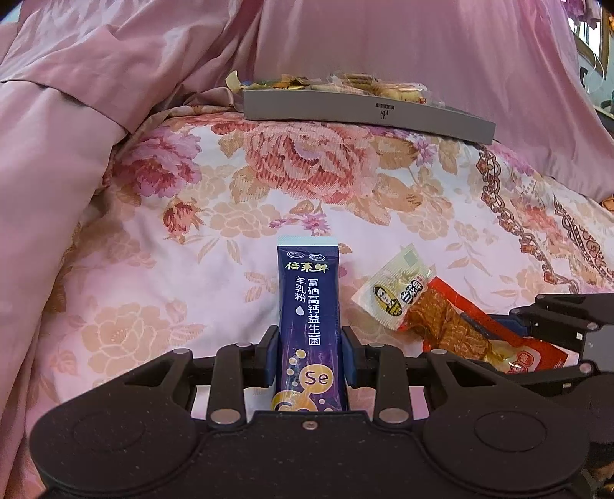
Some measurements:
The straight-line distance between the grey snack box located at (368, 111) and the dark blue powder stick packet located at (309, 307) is 26 cm.
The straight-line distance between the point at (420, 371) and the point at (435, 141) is 32 cm.
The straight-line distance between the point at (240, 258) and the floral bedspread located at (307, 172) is 13 cm.
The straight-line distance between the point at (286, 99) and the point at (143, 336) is 27 cm.
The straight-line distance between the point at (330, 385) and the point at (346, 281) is 11 cm.
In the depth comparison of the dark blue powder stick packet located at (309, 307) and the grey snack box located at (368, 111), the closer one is the dark blue powder stick packet.
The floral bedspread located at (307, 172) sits 29 cm from the camera.
